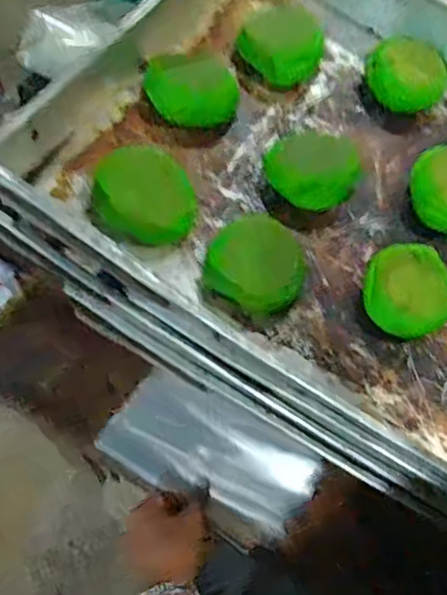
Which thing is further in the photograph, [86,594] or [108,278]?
[86,594]

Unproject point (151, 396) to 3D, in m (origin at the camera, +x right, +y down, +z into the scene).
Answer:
(-0.075, 0.109, 0.652)

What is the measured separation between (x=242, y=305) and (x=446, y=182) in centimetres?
21.4

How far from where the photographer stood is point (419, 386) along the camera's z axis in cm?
49.1

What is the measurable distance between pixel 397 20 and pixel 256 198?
0.247 meters

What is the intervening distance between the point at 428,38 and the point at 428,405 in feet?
1.244

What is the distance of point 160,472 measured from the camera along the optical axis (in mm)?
593

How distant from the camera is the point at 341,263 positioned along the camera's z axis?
54.1 cm

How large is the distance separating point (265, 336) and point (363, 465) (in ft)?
0.435

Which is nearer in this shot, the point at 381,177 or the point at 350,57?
the point at 381,177

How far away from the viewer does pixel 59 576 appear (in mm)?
1232

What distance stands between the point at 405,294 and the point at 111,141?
0.288 metres

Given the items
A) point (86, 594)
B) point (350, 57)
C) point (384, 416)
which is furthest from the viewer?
point (86, 594)

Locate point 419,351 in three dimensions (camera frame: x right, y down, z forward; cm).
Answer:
(16.7, 4.8, 51.0)

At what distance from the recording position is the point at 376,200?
0.571m

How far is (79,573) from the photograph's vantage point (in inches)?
49.51

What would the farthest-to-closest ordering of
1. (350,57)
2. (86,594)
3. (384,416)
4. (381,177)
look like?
(86,594) > (350,57) > (381,177) > (384,416)

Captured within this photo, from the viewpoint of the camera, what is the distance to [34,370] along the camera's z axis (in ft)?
2.182

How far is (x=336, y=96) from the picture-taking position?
626 mm

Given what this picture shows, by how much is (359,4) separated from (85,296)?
15.58 inches

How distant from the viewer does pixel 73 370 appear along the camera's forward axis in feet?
2.203

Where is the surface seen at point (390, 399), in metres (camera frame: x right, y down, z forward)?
(0.135, 0.084, 0.481)

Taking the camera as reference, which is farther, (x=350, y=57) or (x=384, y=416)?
(x=350, y=57)
